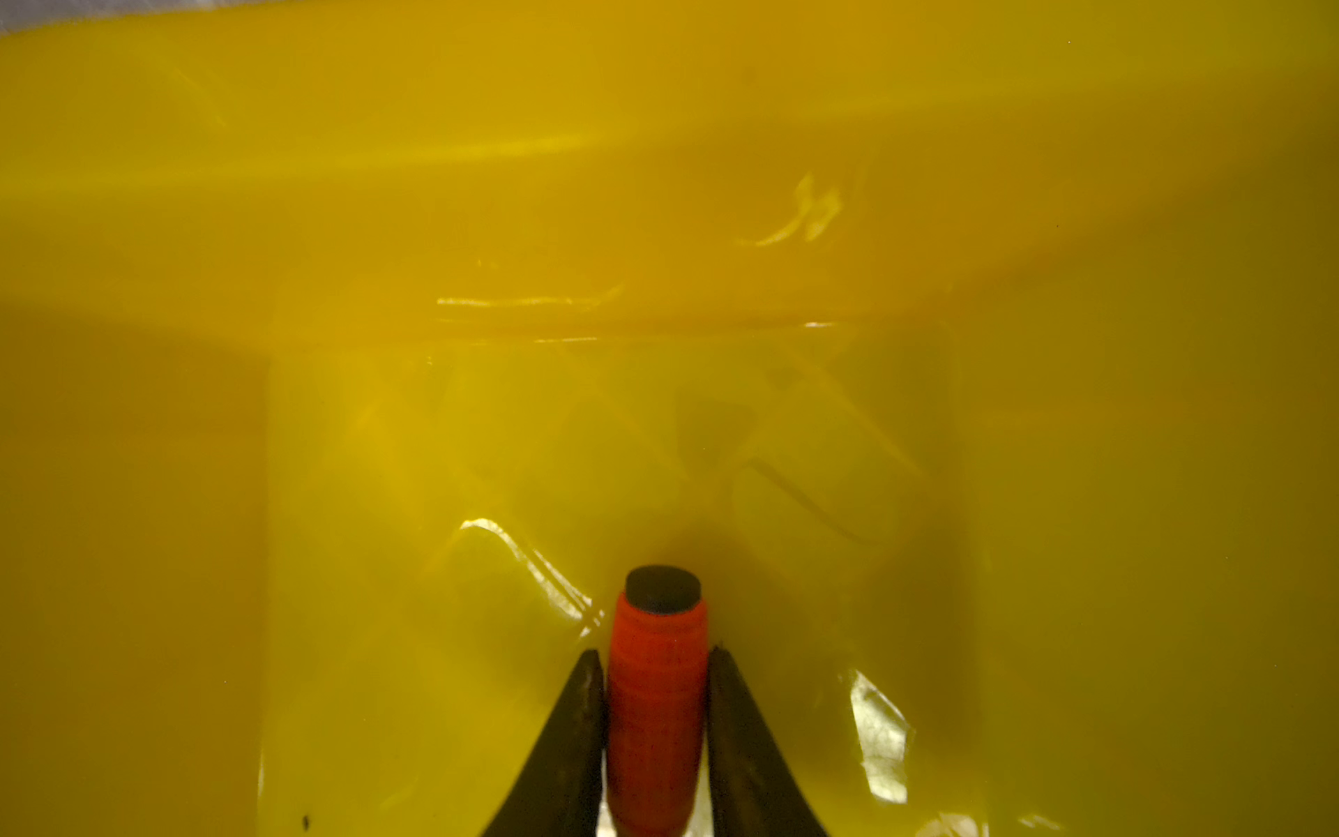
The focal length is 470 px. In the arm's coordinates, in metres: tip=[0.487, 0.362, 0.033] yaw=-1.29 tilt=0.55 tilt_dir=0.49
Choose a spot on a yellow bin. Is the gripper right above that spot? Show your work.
Yellow bin: at (402, 472)
Where the gripper would land: (651, 675)
Error right in the picture ≈ -0.060 m
Error up in the picture ≈ 0.037 m
Picture right, in the arm's axes = (cos(yaw), sin(yaw)) = (cos(-1.29), sin(-1.29)) = (0.277, -0.961)
Picture up, in the arm's axes = (-sin(yaw), cos(yaw)) = (0.961, 0.277)
Move = error right × picture right + error up × picture up = -0.060 × (0.277, -0.961) + 0.037 × (0.961, 0.277) = (0.019, 0.068) m
Goal = tip + move = (0.487, 0.362) + (0.019, 0.068) = (0.506, 0.430) m
Distance to move = √(0.019² + 0.068²) = 0.071 m
Lined up (within 0.02 m)? 0.071 ≥ 0.02, so no
